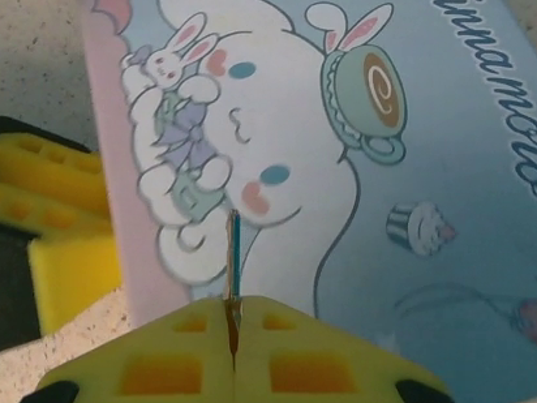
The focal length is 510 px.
How wide does the cupcake at pixel <415, 227> measure (mm)? A rough figure will do.
13 mm
At what distance from the camera does the cupcake at pixel <415, 227> appear (mm)? A rough figure will do.
128 mm
